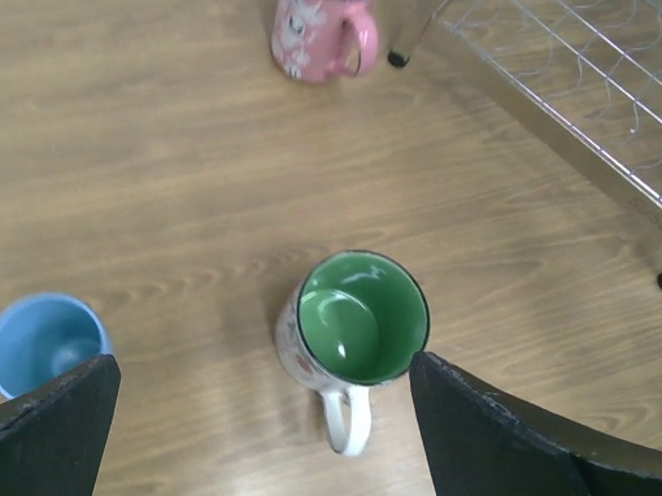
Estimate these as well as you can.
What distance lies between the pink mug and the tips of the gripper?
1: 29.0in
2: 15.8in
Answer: 2
